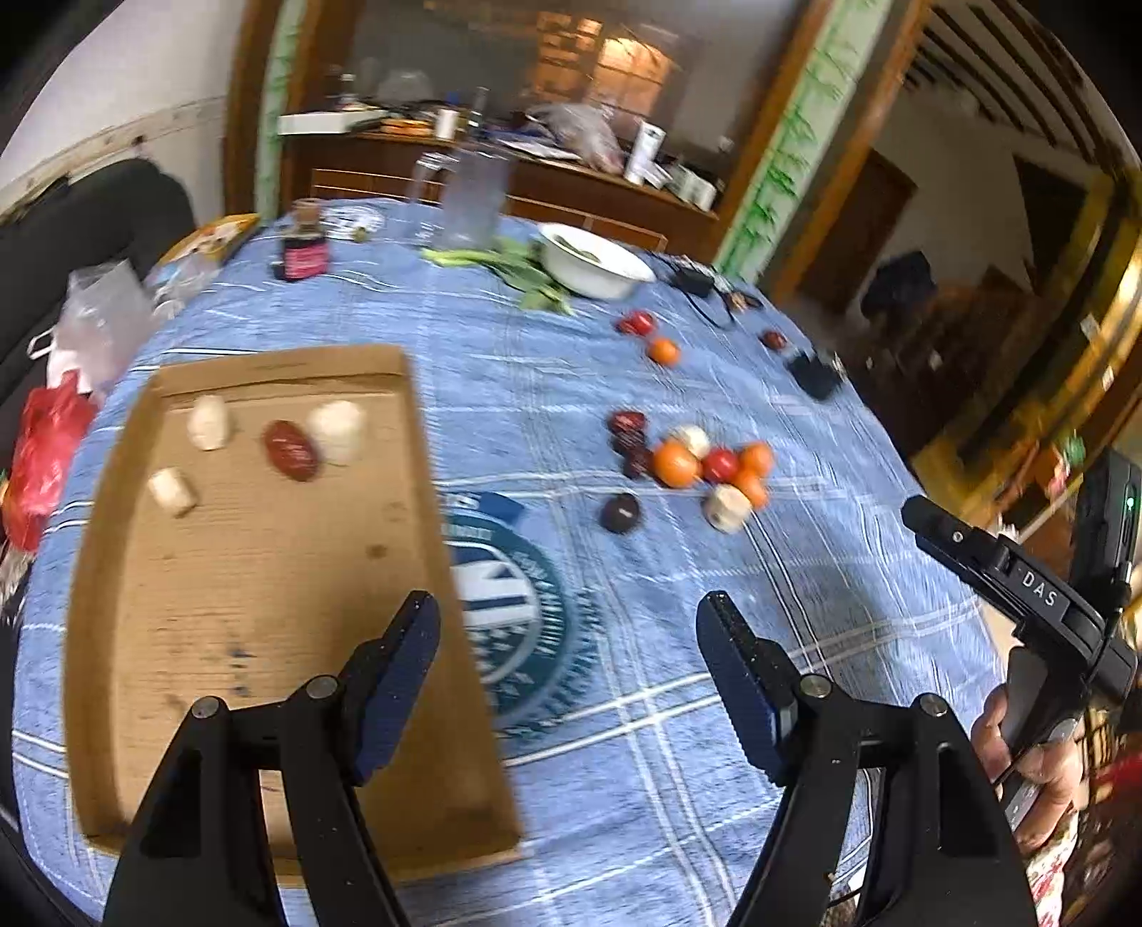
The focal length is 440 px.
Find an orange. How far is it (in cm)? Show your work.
Position in the image: (676, 468)
Opposite edges: (657, 449), (692, 483)
Span in pixels = √((692 − 657)² + (483 − 449)²) = 49 px
Actual span ≈ 3.6 cm
Distance = focal length × actual span ÷ span in pixels = 440 × 3.6 ÷ 49 = 32.3 cm
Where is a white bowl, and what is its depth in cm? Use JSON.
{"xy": [624, 274], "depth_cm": 46.0}
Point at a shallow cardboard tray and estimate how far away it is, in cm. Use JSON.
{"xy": [248, 597], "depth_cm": 17.5}
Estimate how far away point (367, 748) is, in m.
0.063
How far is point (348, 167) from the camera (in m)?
0.824
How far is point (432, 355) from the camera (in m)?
0.344
